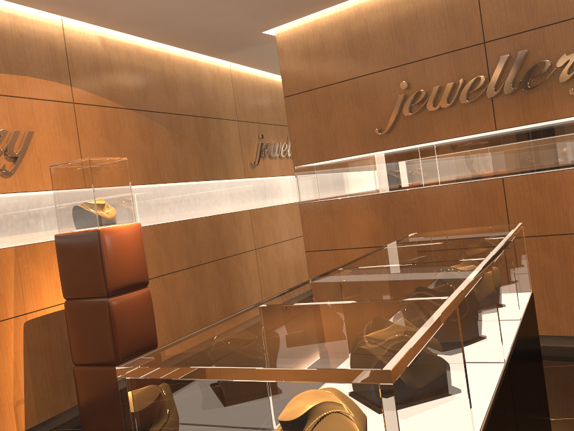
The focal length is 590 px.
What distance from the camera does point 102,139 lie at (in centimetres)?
536

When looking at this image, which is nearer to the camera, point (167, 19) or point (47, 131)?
point (47, 131)

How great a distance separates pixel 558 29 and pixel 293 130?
2666 mm

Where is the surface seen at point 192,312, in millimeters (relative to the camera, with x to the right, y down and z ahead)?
(-1002, 1030, 6291)

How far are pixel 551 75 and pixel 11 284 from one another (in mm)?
4454

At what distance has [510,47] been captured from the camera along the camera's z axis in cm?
492

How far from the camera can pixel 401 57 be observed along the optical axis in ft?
18.0

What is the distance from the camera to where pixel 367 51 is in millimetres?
5695

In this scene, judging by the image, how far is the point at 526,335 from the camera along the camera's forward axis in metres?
2.69

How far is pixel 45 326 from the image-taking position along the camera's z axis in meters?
4.58

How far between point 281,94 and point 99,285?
5.36m

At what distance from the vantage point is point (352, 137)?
5888 mm

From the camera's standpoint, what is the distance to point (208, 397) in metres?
1.15

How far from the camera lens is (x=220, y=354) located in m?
1.23

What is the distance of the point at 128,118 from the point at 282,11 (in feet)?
5.93

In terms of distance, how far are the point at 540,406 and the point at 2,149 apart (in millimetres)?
3897

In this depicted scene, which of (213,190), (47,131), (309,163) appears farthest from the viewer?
(213,190)

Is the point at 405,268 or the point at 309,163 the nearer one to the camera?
the point at 405,268

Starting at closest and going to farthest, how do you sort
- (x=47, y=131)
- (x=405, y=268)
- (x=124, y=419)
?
(x=124, y=419) → (x=405, y=268) → (x=47, y=131)

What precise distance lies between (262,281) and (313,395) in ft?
22.0

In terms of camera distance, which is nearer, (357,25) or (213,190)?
(357,25)

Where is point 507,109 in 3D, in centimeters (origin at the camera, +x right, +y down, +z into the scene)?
(184, -88, 499)

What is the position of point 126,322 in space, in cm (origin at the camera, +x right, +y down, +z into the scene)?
(-115, 76, 422)
